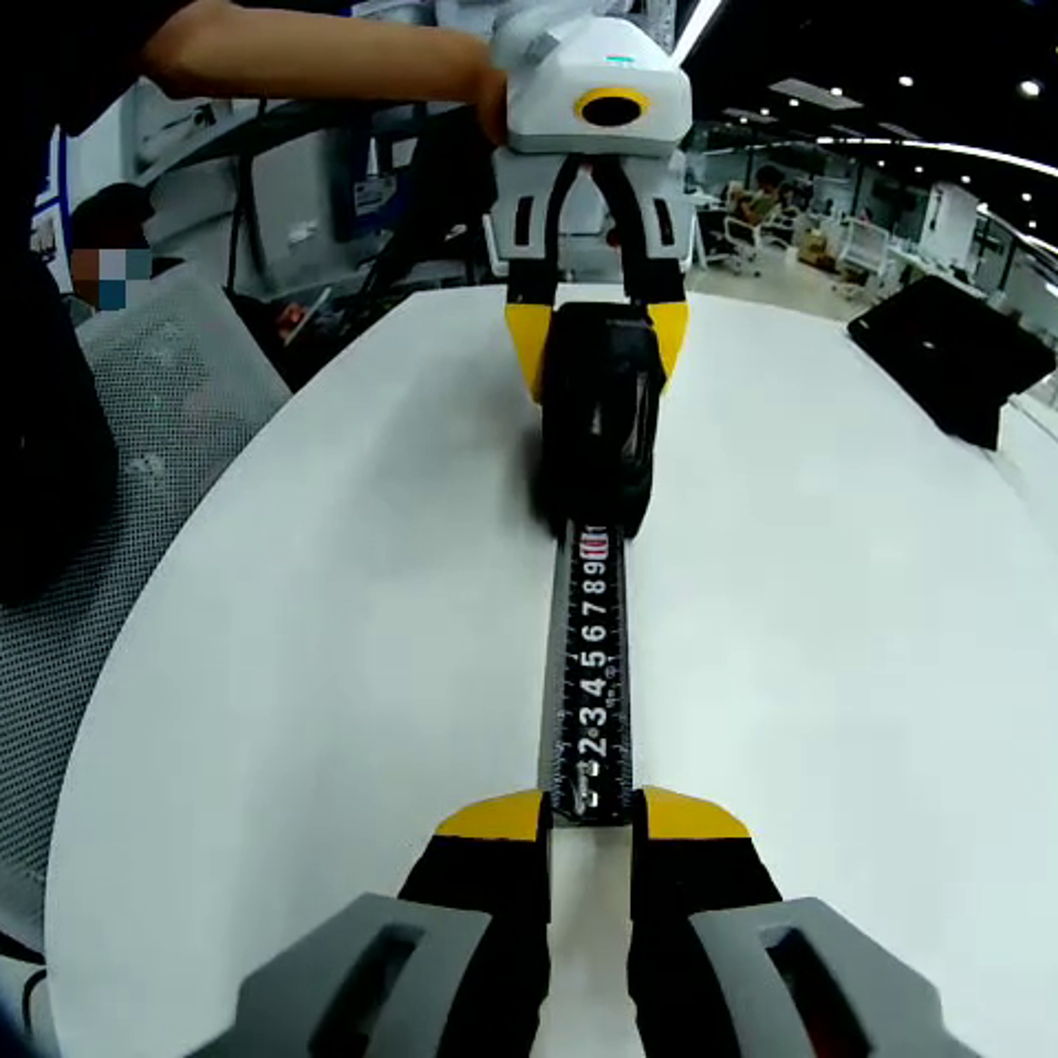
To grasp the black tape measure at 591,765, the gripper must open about 2.4 cm.
